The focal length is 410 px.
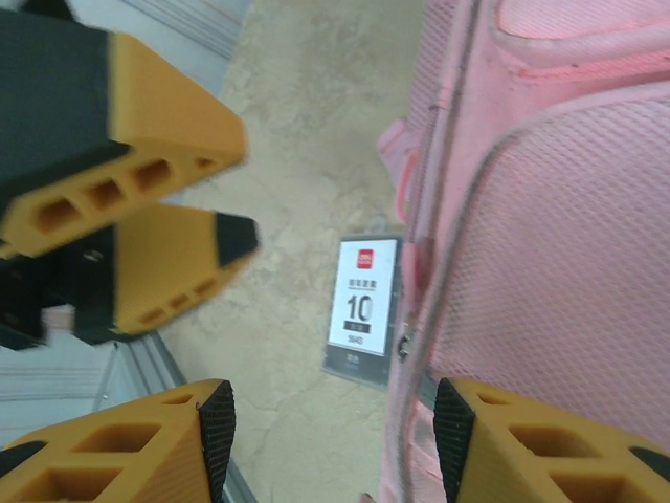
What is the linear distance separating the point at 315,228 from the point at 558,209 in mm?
211

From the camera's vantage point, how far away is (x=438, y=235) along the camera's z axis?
143 mm

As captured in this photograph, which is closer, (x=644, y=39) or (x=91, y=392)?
(x=644, y=39)

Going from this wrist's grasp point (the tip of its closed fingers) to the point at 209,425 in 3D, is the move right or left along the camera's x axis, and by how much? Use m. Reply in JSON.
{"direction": "left", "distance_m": 0.025}

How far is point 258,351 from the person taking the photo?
0.33 meters

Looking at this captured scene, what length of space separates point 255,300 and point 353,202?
128 millimetres

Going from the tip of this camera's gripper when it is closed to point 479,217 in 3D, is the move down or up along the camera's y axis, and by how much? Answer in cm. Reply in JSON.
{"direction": "up", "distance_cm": 4.6}

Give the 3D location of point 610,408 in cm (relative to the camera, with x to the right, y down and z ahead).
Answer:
(6.2, 3.6, 9.1)

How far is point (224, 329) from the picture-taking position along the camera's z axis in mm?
376

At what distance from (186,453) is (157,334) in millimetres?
480

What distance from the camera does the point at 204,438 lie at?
0.248 ft

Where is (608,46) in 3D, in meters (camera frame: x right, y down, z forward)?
(0.070, -0.053, 0.105)

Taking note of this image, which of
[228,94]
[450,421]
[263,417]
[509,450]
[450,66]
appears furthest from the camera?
[228,94]

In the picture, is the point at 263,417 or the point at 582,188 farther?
the point at 263,417

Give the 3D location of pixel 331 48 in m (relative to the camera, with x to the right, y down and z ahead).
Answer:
(-0.005, -0.167, 0.338)

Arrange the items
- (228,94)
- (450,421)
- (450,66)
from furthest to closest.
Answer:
(228,94) > (450,66) > (450,421)

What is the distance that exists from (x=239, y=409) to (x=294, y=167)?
205 millimetres

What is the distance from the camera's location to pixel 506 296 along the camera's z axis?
115mm

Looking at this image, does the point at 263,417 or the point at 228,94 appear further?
the point at 228,94

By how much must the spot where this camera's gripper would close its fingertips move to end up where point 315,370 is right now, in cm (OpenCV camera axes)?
(-1.5, 4.5, 18.3)

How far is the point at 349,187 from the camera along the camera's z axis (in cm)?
28.7

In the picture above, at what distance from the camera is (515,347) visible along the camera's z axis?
110 millimetres

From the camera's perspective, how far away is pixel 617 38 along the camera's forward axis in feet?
0.34

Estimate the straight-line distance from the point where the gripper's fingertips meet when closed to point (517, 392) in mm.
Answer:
49

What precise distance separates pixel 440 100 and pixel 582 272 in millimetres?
81

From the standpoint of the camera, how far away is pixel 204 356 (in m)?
0.40
